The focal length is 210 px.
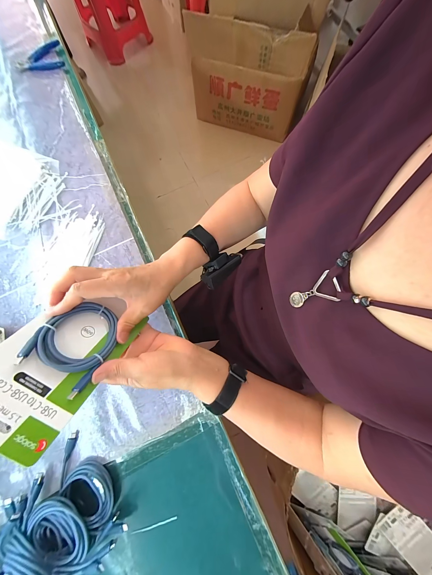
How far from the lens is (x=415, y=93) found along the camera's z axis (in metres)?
0.14

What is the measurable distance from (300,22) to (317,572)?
6.465 feet

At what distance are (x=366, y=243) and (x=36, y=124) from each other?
0.68 metres

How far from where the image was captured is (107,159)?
1.405 ft

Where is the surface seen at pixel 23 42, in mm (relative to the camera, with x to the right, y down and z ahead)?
(-472, -602, 505)

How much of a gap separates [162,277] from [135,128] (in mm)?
1638

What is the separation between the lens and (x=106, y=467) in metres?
0.32

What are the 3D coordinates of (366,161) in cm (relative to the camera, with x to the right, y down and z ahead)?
(11.9, -10.0, 16.3)

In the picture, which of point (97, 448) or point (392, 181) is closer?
point (392, 181)

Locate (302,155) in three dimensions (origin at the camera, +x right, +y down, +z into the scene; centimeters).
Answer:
(8.6, -13.1, 20.5)

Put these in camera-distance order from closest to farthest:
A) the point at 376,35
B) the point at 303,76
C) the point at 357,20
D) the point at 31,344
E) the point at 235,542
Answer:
the point at 376,35 → the point at 31,344 → the point at 235,542 → the point at 303,76 → the point at 357,20

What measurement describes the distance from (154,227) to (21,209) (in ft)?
2.55

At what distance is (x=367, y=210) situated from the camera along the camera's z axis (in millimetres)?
166

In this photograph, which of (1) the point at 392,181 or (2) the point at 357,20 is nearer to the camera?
(1) the point at 392,181

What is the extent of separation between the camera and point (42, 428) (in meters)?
0.19

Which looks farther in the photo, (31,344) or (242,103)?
(242,103)

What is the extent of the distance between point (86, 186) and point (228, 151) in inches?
45.72

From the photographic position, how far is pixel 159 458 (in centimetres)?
31.9

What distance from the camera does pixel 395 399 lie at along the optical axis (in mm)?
153

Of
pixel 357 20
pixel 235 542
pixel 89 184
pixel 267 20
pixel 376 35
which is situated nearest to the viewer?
pixel 376 35

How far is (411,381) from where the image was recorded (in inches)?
5.77

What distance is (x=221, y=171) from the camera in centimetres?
132.0

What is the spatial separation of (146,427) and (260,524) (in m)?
0.22
